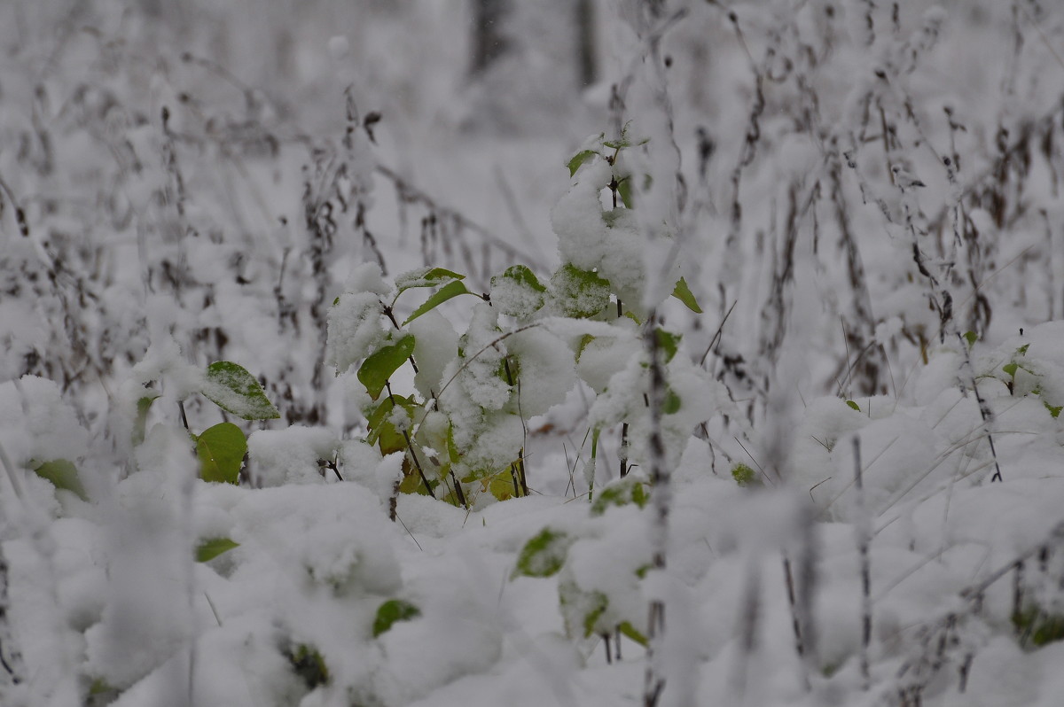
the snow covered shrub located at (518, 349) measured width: 0.274m
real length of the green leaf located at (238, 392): 0.068m
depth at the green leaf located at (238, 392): 0.847m
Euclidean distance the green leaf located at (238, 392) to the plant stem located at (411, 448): 0.157m
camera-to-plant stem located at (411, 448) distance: 0.910m
